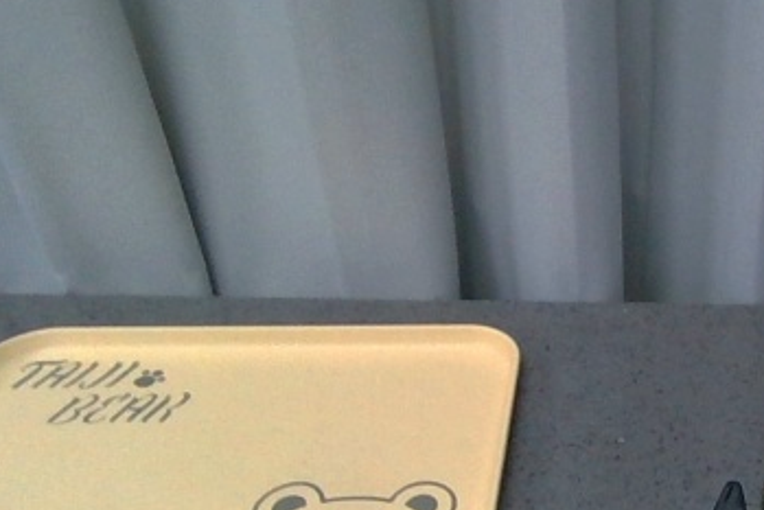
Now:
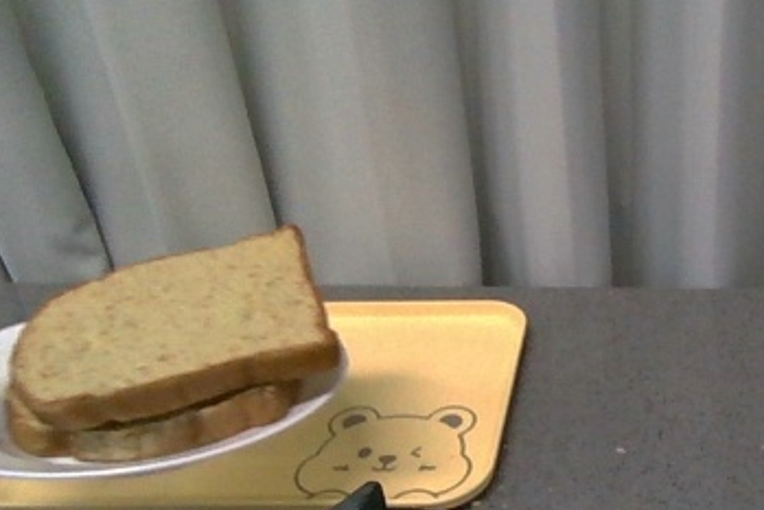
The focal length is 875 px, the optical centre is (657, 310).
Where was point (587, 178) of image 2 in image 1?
[596, 167]
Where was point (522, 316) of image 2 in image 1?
[512, 346]
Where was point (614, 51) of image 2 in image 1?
[632, 2]
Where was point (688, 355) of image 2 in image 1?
[731, 401]
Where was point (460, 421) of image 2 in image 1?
[435, 506]
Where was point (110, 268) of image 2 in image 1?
out of view
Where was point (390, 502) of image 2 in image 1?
out of view
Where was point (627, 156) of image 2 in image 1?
[646, 138]
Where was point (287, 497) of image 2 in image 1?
out of view
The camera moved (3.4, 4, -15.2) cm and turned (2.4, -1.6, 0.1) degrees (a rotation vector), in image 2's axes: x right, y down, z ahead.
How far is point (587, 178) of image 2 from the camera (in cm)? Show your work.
In image 1: (596, 167)
Lens distortion: small
Corrected for the turn = (596, 167) rotated by (-2.4, 1.6, -0.1) degrees = (621, 205)
Shift in x = 621 - 587 = 34 px
Pixels from centre = 621 - 657 = -36 px
Depth = (focal length * move right - pixels from centre * move ahead) / shift = (875 * 3.4 - (-36) * (-15.2)) / 34 = (2975 - 547.2) / 34 = 2427.8 / 34 = 71.4 cm
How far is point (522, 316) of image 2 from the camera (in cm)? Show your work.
In image 1: (512, 346)
Lens distortion: small
Corrected for the turn = (512, 346) rotated by (-2.4, 1.6, -0.1) degrees = (537, 383)
Shift in y = 383 - 316 = 67 px
Pixels from centre = 383 - 310 = 73 px
Depth = (focal length * move down - pixels from centre * move ahead) / shift = (875 * 4 - 73 * (-15.2)) / 67 = (3500 - (-1109.6)) / 67 = 4609.6 / 67 = 68.8 cm
